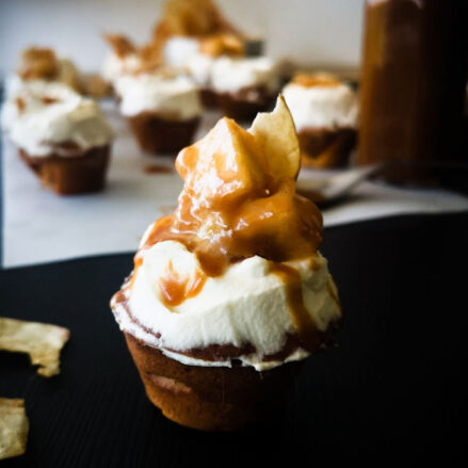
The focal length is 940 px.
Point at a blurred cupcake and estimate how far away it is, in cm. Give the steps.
Pixel: (59, 135)
Endpoints: (19, 91), (102, 187)
Span in the image = √((102 − 19)² + (187 − 91)²) = 127 px
Real span ≈ 7.5 cm
Distance from the camera = focal length × real span ÷ span in the image = 940 × 7.5 ÷ 127 = 55.5 cm
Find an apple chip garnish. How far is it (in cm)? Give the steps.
Pixel: (278, 140)
Endpoints: (277, 97), (286, 177)
Span in the image = √((286 − 277)² + (177 − 97)²) = 81 px
Real span ≈ 2.5 cm
Distance from the camera = focal length × real span ÷ span in the image = 940 × 2.5 ÷ 81 = 29.0 cm
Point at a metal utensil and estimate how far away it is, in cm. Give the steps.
Pixel: (331, 182)
Endpoints: (296, 190), (378, 167)
Span in the image = √((378 − 296)² + (190 − 167)²) = 85 px
Real span ≈ 5.0 cm
Distance from the camera = focal length × real span ÷ span in the image = 940 × 5.0 ÷ 85 = 55.3 cm
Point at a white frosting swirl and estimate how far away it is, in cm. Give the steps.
Pixel: (225, 307)
Endpoints: (112, 305), (338, 307)
Span in the image = √((338 − 112)² + (307 − 305)²) = 226 px
Real span ≈ 6.8 cm
Distance from the camera = focal length × real span ÷ span in the image = 940 × 6.8 ÷ 226 = 28.3 cm
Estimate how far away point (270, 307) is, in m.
0.281
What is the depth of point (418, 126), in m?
0.548
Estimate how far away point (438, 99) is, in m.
0.538
